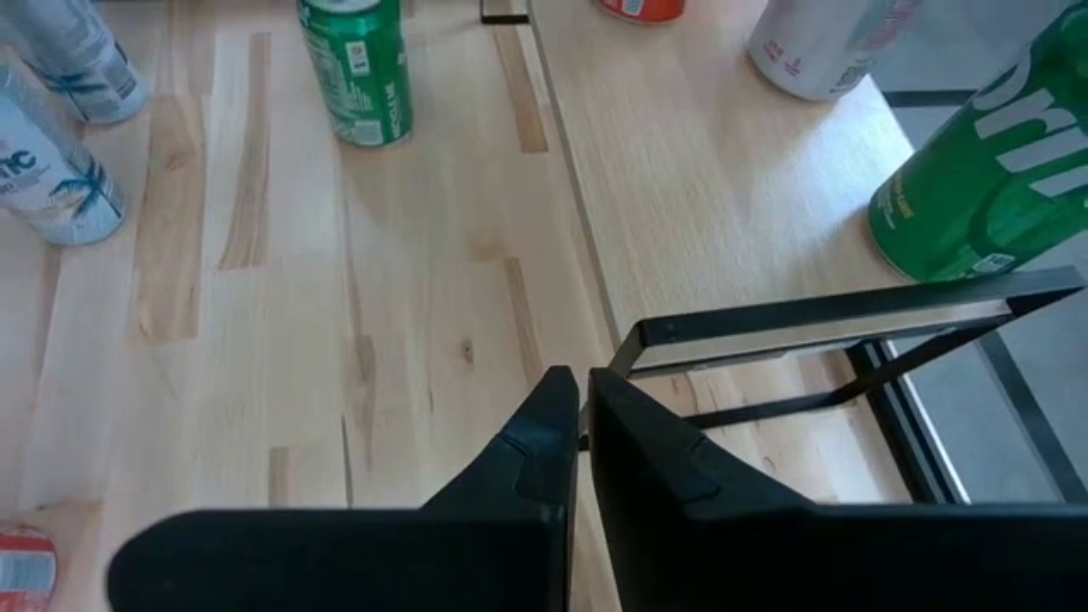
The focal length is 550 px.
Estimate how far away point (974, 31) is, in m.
2.039
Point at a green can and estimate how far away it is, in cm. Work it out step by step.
Pixel: (349, 26)
Edges: (318, 75), (404, 64)
Size in the image = √((404 - 318)² + (75 - 64)²) = 87 px
Actual size ≈ 5.8 cm
Distance from the camera = focal length · actual size / size in the image = 550 · 5.8 / 87 = 36.7 cm
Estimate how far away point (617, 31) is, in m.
0.317
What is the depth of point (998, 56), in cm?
198.3
